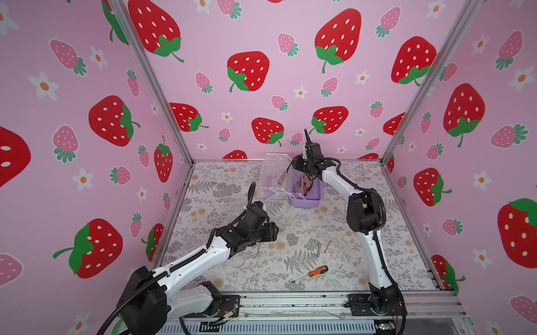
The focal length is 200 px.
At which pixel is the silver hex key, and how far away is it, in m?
(330, 262), 0.857 m
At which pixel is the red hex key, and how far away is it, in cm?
(326, 249), 89.4 cm
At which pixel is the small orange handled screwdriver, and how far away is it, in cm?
(325, 268), 82.5 cm
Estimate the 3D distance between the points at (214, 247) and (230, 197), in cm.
55.6
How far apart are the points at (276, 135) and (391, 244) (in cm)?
78.2
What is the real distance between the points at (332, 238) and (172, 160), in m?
0.909
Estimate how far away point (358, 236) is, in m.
0.674
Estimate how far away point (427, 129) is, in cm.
92.8
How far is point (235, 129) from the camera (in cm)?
112.1
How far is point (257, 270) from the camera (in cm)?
84.3
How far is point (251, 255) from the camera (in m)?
0.881
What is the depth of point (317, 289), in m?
0.796
